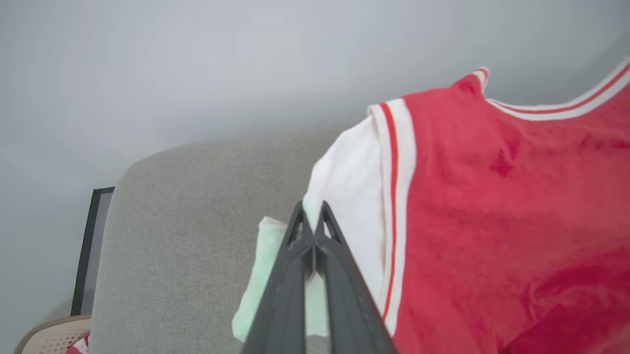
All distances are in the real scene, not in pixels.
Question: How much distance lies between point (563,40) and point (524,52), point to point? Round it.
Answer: 8cm

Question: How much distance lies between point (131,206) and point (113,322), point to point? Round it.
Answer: 16cm

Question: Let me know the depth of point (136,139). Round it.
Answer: 54cm

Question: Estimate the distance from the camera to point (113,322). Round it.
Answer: 30cm

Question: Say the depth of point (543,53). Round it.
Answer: 48cm

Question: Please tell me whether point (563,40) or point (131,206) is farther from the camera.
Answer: Point (563,40)

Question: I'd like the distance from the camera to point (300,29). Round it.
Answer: 37cm

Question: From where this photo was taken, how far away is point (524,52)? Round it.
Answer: 47cm

